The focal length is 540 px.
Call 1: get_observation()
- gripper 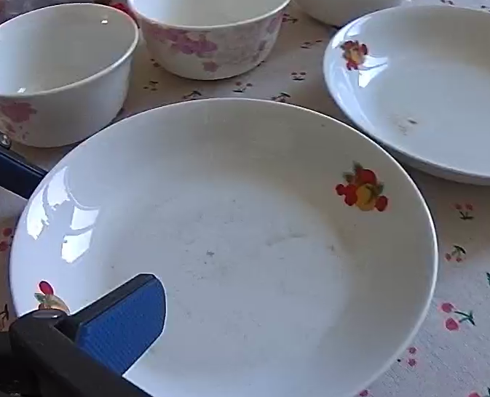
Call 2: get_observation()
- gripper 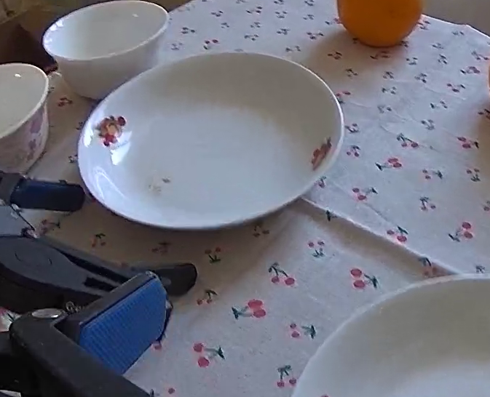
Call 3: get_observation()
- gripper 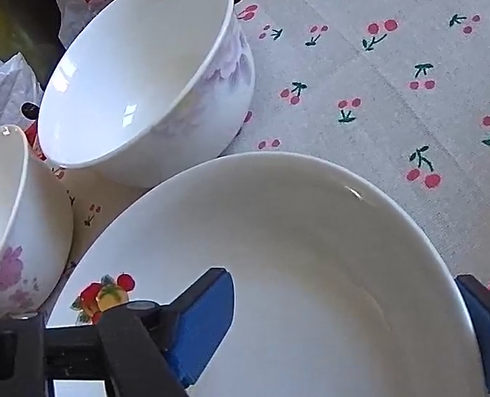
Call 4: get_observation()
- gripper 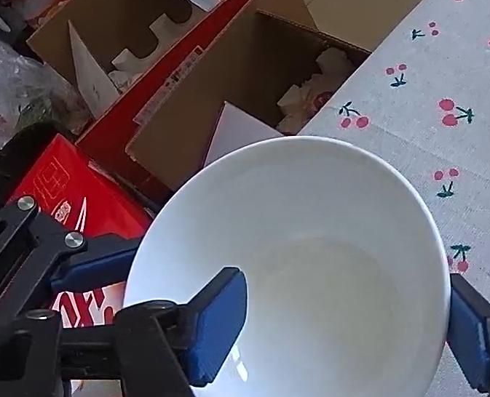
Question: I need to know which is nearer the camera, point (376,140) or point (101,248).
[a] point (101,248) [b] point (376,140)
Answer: [a] point (101,248)

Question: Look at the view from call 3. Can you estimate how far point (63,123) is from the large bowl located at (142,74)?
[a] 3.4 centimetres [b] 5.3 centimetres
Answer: [b] 5.3 centimetres

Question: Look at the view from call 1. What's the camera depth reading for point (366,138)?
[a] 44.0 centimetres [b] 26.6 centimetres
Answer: [b] 26.6 centimetres

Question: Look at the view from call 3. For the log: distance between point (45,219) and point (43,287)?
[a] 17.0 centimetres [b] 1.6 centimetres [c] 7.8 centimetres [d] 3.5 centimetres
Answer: [d] 3.5 centimetres

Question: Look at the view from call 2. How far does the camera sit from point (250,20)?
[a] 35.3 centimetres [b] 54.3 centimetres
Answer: [b] 54.3 centimetres

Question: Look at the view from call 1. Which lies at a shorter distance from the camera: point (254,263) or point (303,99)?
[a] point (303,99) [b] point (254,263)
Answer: [b] point (254,263)

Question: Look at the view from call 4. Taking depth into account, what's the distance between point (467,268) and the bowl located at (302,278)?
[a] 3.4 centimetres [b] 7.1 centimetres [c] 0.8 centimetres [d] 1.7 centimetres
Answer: [b] 7.1 centimetres

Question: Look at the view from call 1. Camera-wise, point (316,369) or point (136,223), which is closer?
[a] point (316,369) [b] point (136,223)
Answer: [a] point (316,369)

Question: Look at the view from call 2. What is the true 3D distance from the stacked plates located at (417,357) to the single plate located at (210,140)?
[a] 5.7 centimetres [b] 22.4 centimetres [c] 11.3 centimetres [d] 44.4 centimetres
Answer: [b] 22.4 centimetres

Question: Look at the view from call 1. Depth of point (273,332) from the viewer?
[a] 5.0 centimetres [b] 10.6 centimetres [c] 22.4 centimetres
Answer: [c] 22.4 centimetres

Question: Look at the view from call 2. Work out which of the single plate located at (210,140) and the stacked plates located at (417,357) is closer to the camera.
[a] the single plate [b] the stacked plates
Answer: [b] the stacked plates

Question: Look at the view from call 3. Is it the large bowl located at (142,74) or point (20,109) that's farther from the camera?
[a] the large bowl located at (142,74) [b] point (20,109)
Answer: [b] point (20,109)

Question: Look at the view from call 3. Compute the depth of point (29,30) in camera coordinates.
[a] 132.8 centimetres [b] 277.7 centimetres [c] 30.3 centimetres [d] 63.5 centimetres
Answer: [a] 132.8 centimetres

